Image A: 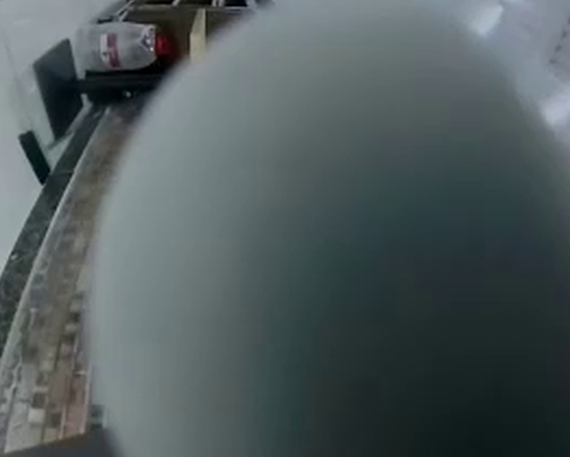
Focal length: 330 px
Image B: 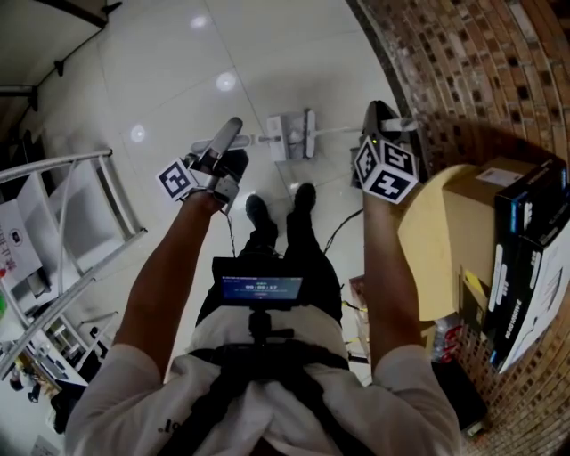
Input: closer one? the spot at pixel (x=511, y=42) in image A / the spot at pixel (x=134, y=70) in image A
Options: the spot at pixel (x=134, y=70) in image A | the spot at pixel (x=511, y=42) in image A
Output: the spot at pixel (x=134, y=70) in image A
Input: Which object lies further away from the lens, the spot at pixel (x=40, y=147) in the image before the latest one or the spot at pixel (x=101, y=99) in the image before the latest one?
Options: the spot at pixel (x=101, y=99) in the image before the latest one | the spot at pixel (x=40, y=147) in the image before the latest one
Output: the spot at pixel (x=101, y=99) in the image before the latest one
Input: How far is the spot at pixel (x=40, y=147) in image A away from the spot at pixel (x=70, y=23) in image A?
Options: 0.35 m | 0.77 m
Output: 0.77 m
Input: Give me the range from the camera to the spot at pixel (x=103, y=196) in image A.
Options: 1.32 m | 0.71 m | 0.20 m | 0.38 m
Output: 1.32 m
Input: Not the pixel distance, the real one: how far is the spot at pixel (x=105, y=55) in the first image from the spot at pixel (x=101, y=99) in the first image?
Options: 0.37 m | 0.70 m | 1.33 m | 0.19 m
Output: 0.37 m
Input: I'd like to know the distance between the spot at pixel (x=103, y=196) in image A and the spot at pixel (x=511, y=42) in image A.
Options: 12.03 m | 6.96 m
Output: 6.96 m
